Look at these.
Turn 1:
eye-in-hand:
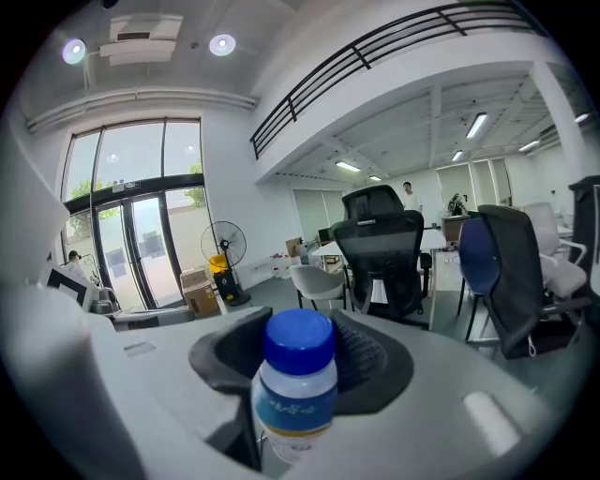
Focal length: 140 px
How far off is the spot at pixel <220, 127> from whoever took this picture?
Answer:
Somewhere near 285 cm.
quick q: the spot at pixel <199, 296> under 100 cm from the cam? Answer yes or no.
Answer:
No
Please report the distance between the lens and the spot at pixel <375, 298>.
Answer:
Looks like 79 cm.
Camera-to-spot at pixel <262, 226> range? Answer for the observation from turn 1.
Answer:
About 351 cm.
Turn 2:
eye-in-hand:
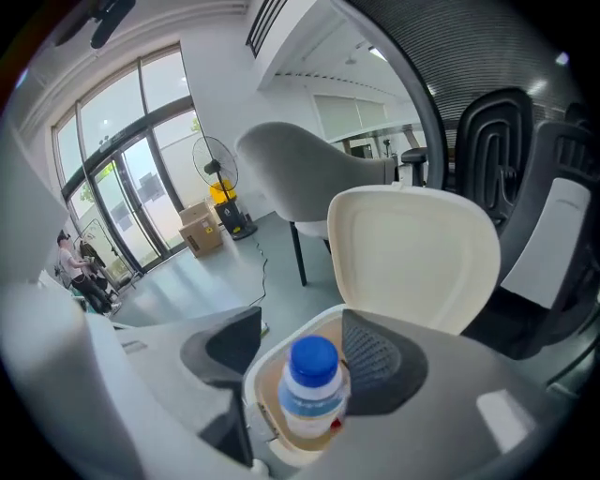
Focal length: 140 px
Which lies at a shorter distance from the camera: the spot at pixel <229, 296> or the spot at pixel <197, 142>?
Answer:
The spot at pixel <229, 296> is closest.
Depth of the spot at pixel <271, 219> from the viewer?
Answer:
Around 231 cm.
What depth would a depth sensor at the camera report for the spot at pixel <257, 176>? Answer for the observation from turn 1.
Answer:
Roughly 328 cm from the viewpoint.
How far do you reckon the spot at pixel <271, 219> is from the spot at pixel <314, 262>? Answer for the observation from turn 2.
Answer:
Estimated: 148 cm.
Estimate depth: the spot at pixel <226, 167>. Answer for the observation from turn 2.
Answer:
It's about 212 cm away.
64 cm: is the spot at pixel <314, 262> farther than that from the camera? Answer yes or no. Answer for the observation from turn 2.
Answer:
Yes
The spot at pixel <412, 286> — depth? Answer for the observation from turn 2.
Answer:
About 13 cm from the camera.
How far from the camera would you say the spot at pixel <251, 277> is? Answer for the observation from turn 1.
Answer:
It's roughly 308 cm from the lens.
